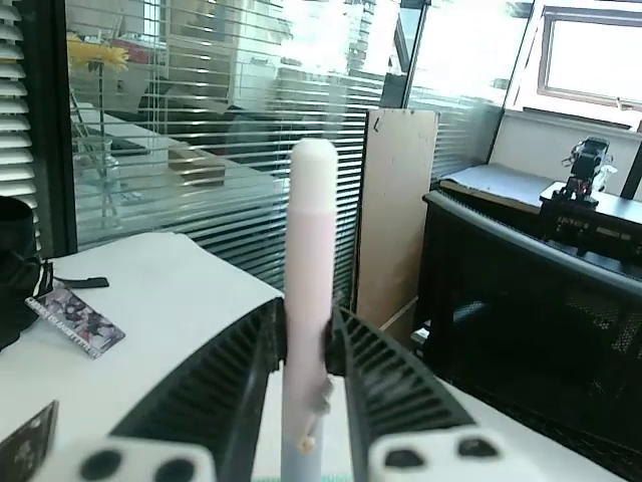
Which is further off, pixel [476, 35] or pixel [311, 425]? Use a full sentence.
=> Ranking pixel [476, 35] and pixel [311, 425] by depth, the farther comes out as pixel [476, 35].
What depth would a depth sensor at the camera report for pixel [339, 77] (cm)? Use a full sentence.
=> The camera sees pixel [339, 77] at a depth of 109.3 centimetres.
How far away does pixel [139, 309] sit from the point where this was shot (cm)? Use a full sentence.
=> The depth of pixel [139, 309] is 58.9 centimetres.
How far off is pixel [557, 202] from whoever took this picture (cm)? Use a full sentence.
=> From where the picture was taken, pixel [557, 202] is about 115.1 centimetres away.
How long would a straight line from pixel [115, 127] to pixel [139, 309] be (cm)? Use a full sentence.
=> The distance of pixel [115, 127] from pixel [139, 309] is about 32.1 centimetres.
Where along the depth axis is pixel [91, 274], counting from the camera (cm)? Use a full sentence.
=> Pixel [91, 274] sits 64.6 centimetres from the camera.
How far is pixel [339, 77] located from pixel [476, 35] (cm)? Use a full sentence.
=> The Euclidean distance from pixel [339, 77] to pixel [476, 35] measures 70.9 centimetres.
